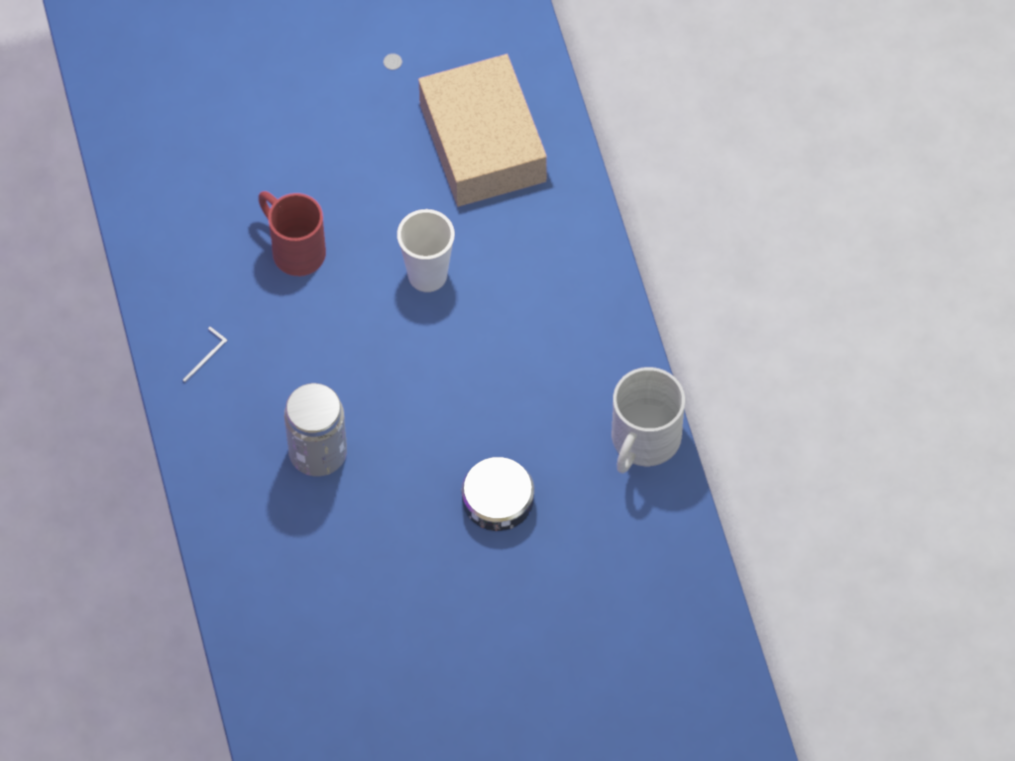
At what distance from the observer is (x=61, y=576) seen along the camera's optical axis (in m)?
4.983

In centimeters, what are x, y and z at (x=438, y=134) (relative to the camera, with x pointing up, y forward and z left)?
(30.2, 445.4, 8.4)

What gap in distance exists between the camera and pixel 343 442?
4.272m

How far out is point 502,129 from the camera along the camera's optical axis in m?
4.453

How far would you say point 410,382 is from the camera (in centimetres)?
436.4

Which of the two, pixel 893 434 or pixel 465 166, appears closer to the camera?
pixel 465 166

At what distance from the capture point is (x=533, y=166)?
4.448 meters

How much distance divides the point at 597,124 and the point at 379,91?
81.3cm

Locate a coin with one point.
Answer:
[393,61]

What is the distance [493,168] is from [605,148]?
2.893 ft

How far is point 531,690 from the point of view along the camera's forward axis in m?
4.183

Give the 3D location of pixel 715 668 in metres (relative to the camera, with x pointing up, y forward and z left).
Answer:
(-0.332, 4.195, -0.240)

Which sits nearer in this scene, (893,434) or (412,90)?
(412,90)

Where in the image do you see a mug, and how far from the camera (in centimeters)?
(295, 232), 445.4 centimeters

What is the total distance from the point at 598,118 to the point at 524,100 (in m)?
0.850

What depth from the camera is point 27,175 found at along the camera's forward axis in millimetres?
5272

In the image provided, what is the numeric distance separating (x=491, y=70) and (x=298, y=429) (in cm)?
56.9

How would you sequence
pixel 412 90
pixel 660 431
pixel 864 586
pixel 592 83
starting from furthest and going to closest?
pixel 592 83 > pixel 864 586 > pixel 412 90 > pixel 660 431

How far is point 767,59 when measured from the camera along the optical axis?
17.583 ft
